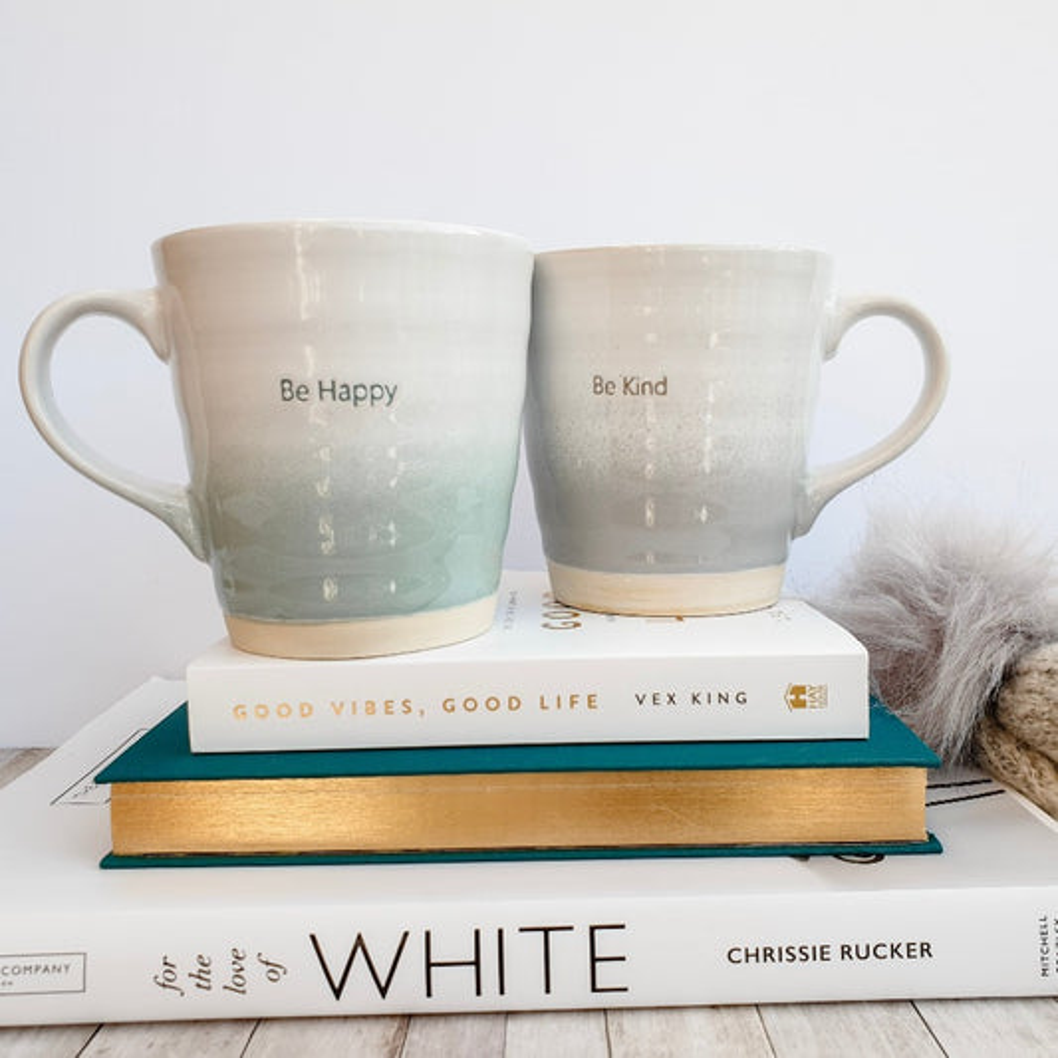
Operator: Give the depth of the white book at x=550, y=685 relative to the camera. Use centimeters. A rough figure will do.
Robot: 51 centimeters
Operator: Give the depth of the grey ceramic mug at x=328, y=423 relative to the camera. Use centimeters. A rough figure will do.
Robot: 49 centimeters
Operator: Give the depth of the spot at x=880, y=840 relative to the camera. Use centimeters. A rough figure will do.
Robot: 51 centimeters
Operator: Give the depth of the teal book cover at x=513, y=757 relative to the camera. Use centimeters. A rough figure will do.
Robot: 50 centimeters
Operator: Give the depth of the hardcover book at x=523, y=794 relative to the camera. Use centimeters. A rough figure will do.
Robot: 51 centimeters
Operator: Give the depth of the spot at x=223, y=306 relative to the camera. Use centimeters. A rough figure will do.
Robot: 49 centimeters
